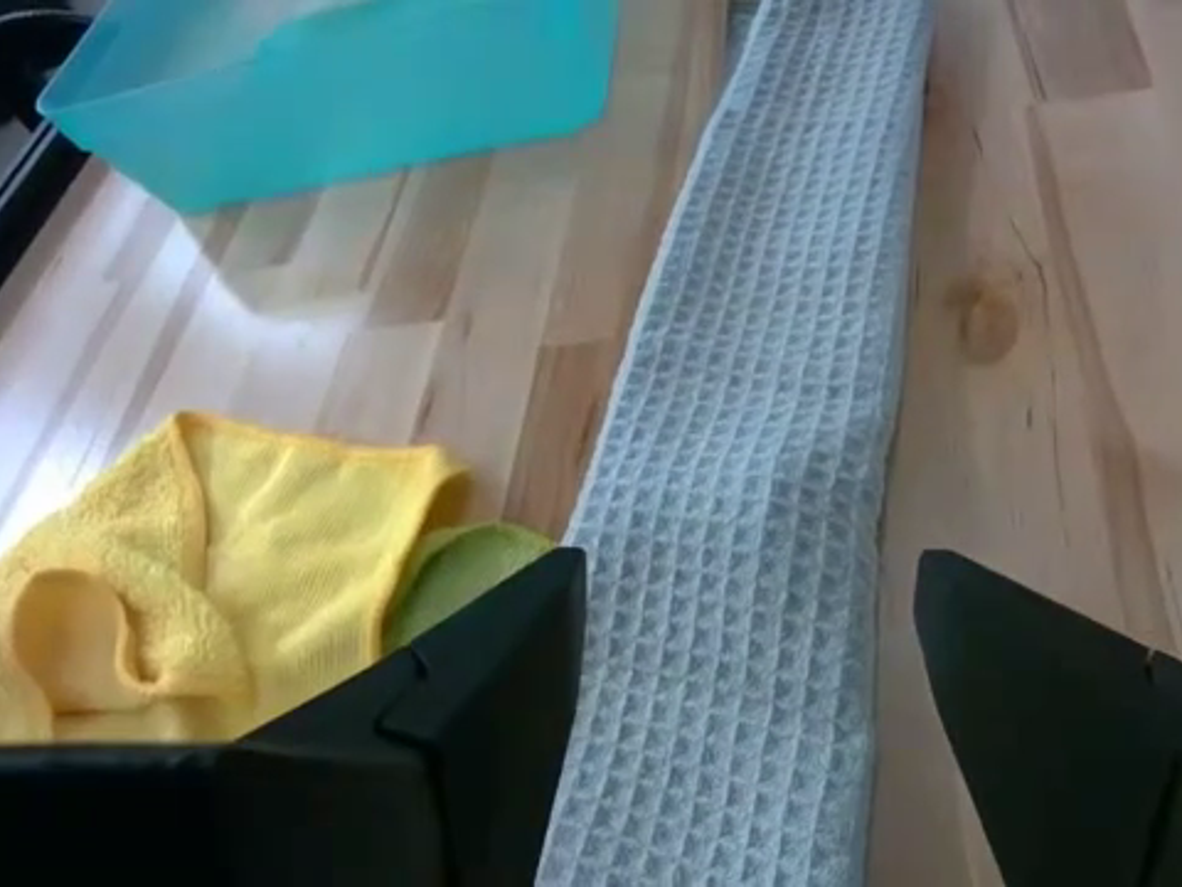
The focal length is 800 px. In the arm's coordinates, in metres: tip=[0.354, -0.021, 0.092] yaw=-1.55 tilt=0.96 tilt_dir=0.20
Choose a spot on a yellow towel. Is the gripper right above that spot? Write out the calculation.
Yellow towel: pixel (176, 612)
Spot straight below the gripper: (838, 745)
Offset right in the image ~ -0.193 m
Offset up in the image ~ 0.049 m
Image right, in the arm's axes = (cos(yaw), sin(yaw)) = (cos(-1.55), sin(-1.55)) = (0.021, -1.000)
Image up, in the arm's axes = (-sin(yaw), cos(yaw)) = (1.000, 0.021)
Move = offset right * image right + offset up * image up = -0.193 * (0.021, -1.000) + 0.049 * (1.000, 0.021) = (0.045, 0.194) m
New position = tip + move = (0.354, -0.021) + (0.045, 0.194) = (0.399, 0.173) m
Length of the move = sqrt(0.045**2 + 0.194**2) = 0.199 m
Lined up (within 0.02 m)? 0.199 >= 0.02, so no
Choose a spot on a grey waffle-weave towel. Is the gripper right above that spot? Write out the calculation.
Grey waffle-weave towel: pixel (717, 779)
Spot straight below the gripper: (838, 745)
Offset right in the image ~ -0.028 m
Offset up in the image ~ -0.006 m
Image right, in the arm's axes = (cos(yaw), sin(yaw)) = (cos(-1.55), sin(-1.55)) = (0.021, -1.000)
Image up, in the arm's axes = (-sin(yaw), cos(yaw)) = (1.000, 0.021)
Move = offset right * image right + offset up * image up = -0.028 * (0.021, -1.000) + (-0.006) * (1.000, 0.021) = (-0.007, 0.028) m
New position = tip + move = (0.354, -0.021) + (-0.007, 0.028) = (0.347, 0.007) m
Length of the move = sqrt((-0.007)**2 + 0.028**2) = 0.029 m
Lined up (within 0.02 m)? 0.029 >= 0.02, so no
